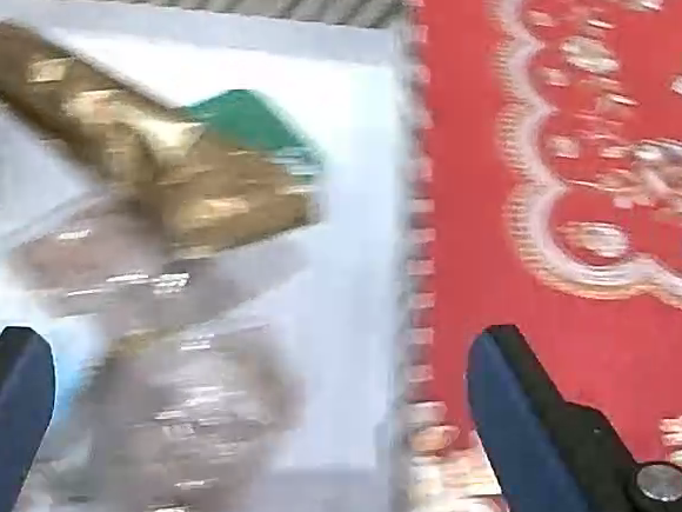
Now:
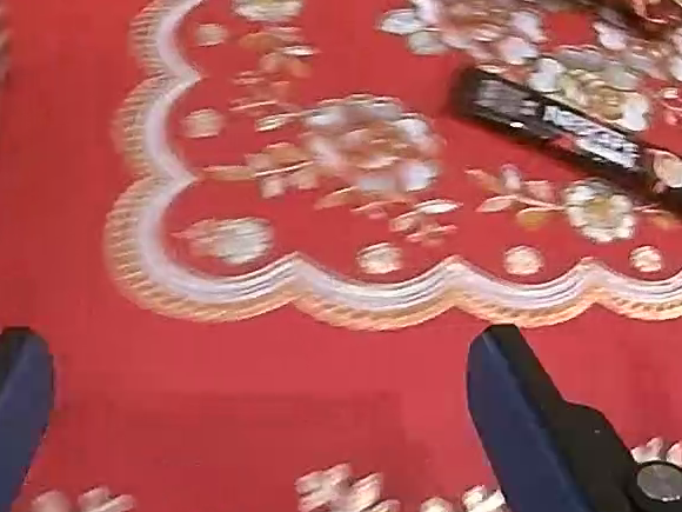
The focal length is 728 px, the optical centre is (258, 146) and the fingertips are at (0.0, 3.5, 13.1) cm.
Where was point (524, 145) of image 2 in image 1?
out of view
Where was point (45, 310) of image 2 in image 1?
[465, 279]
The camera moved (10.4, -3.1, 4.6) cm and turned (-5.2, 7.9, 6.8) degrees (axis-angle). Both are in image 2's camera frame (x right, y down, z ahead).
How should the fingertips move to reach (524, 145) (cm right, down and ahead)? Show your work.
In image 1: out of view, so can't triangulate
Estimated depth ≈ 26.0 cm
Right of the camera ≈ 10.0 cm
Down from the camera ≈ 0.0 cm
From the fingertips = (right, down, depth) - fingertips = (10.0, 0.0, 26.0) - (0.0, 3.5, 13.1) = (10.0, -3.5, 12.9) cm
Would the fingertips close on that exact spot? no
